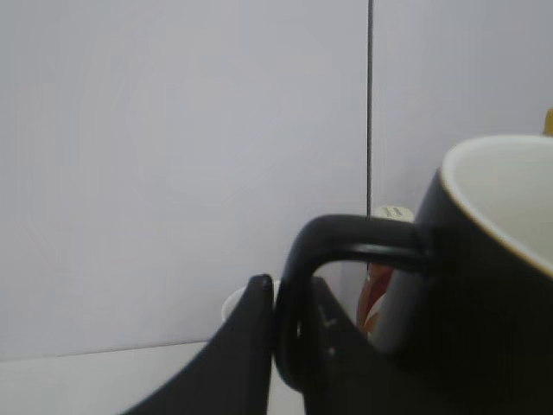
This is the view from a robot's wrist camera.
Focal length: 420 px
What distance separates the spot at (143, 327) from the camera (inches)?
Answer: 17.7 inches
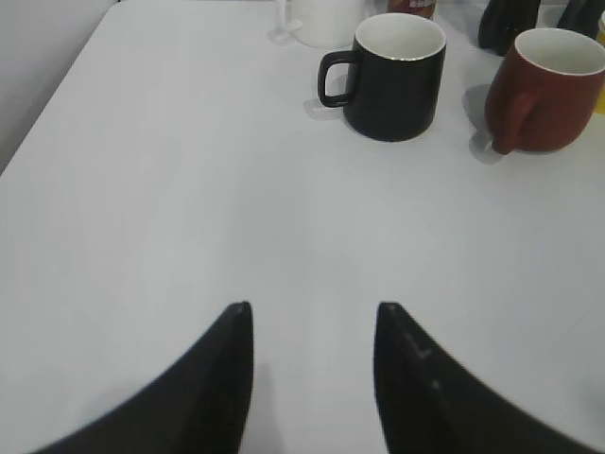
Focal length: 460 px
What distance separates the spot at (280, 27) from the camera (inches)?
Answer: 21.3 inches
